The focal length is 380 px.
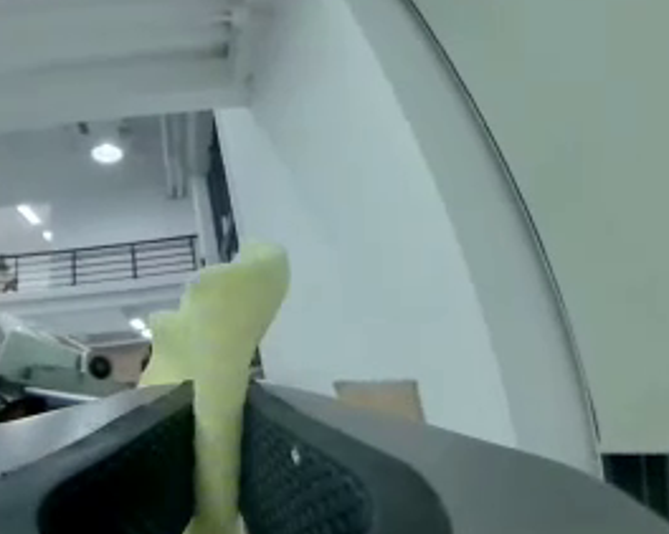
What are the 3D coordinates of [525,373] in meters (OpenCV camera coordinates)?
(0.391, 0.219, 0.793)

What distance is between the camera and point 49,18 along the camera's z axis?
1277 millimetres

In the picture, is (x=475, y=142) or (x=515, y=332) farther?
(x=475, y=142)

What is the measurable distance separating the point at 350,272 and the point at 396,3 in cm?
86.6

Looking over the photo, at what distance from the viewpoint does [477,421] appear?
841mm

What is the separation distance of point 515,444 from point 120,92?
221.1cm

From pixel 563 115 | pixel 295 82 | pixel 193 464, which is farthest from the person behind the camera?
pixel 295 82

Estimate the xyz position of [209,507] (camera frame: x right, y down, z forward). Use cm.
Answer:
(-3.3, 7.3, 10.4)

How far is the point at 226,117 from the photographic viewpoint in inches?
113.68

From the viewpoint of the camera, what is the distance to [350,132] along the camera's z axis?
1144 mm

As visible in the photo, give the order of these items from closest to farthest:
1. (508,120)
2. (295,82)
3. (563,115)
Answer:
(563,115) < (508,120) < (295,82)

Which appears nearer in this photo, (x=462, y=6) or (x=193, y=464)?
(x=193, y=464)

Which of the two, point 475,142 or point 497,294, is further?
point 475,142

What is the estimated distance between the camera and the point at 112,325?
502.0 cm

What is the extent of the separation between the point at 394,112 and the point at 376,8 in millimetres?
366

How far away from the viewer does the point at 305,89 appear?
4.583ft

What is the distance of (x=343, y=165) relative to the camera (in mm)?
1245

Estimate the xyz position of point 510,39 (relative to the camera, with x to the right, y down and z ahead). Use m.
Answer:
(0.427, -0.487, 0.784)

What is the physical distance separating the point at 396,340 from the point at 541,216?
49.8 centimetres

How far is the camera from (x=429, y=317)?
96.3cm

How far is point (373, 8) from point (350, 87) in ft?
0.795

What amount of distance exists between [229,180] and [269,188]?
1.289 m

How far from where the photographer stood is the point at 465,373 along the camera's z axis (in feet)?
2.846
